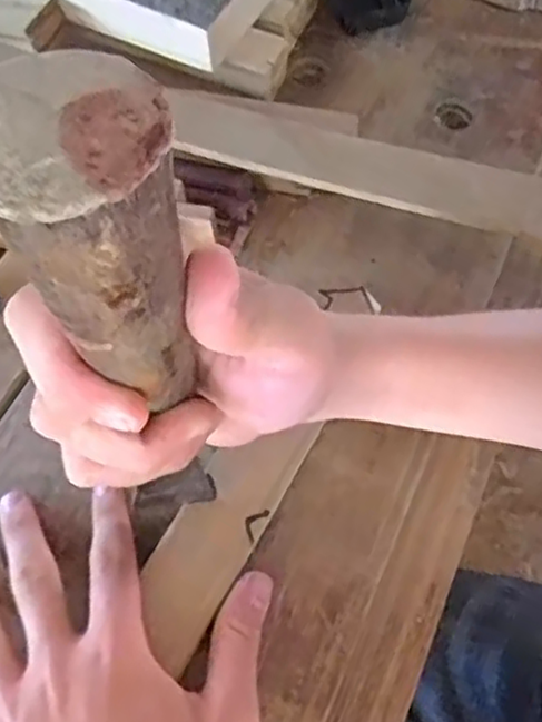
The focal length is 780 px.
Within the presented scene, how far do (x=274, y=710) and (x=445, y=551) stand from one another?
4.24 inches

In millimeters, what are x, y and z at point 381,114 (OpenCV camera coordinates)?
(72, -162, 493)

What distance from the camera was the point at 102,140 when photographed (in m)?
0.126

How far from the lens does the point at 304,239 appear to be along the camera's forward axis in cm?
44.4

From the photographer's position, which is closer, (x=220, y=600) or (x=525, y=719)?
(x=220, y=600)

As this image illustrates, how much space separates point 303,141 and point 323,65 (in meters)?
0.124

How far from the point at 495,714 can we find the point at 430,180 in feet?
1.092

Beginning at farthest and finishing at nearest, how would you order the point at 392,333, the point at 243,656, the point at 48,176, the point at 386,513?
the point at 386,513 → the point at 243,656 → the point at 392,333 → the point at 48,176

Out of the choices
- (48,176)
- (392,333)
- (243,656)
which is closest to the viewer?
(48,176)

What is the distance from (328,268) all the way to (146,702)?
0.234 m

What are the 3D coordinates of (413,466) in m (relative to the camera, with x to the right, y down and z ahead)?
(0.070, 0.050, 0.381)

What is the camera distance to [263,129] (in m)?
0.427

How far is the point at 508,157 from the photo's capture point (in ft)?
1.539

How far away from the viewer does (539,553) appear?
1.235 meters

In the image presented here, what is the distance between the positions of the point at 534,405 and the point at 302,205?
195 millimetres

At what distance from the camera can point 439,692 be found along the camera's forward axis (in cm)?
52.5

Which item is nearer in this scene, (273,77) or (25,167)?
(25,167)

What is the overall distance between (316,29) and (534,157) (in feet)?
0.569

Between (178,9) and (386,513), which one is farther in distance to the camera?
(178,9)

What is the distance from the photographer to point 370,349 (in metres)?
0.276

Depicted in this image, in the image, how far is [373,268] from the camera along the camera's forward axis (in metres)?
0.432

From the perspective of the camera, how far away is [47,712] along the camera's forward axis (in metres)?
0.304

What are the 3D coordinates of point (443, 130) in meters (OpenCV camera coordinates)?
(0.111, -0.148, 0.483)
